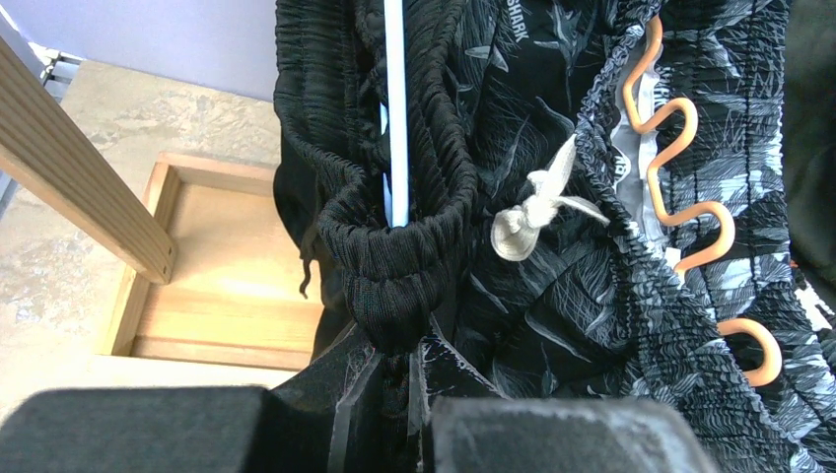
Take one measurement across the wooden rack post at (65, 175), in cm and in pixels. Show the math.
True span ≈ 4.7 cm
Endpoints: (39, 198), (96, 150)
Span in pixels = √((96 − 39)² + (198 − 150)²) = 75 px
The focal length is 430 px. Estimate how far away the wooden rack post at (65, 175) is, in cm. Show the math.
Depth = focal length × true span / span in pixels = 430 × 4.7 / 75 = 26.9 cm
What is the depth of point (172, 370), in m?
0.404
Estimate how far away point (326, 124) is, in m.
0.132
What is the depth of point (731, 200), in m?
0.183
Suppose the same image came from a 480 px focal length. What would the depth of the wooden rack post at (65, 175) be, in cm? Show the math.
Depth = focal length × true span / span in pixels = 480 × 4.7 / 75 = 30.1 cm
